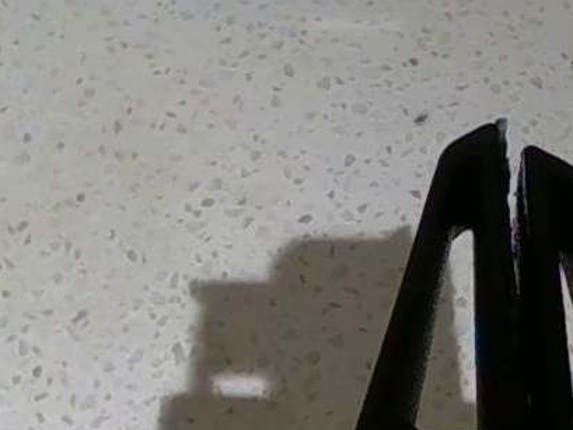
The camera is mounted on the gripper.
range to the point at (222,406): 26 centimeters
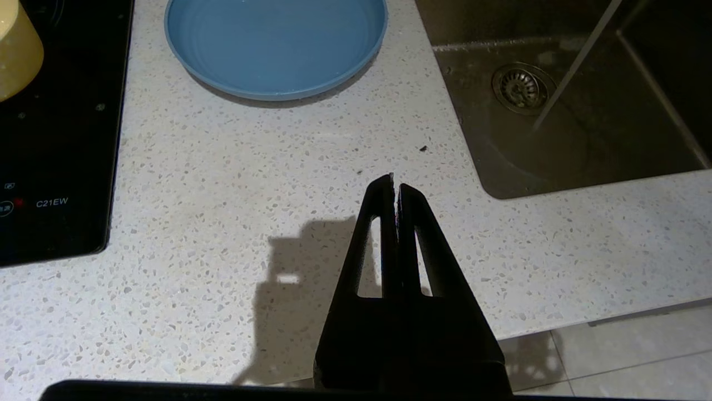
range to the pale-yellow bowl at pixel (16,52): 29 centimeters
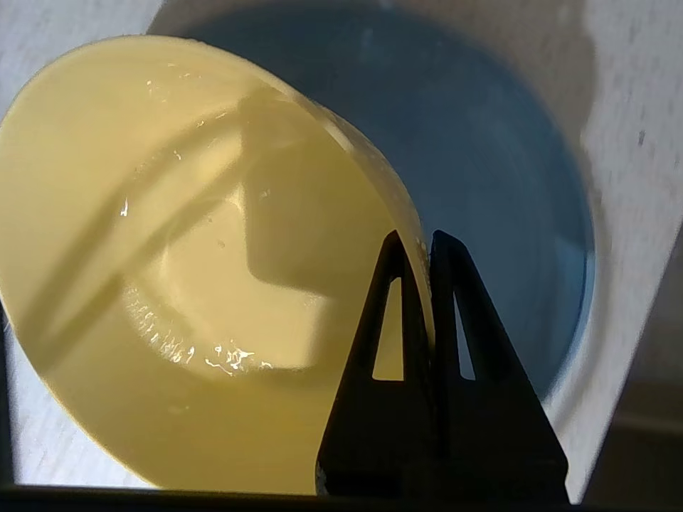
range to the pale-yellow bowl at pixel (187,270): 18 centimeters
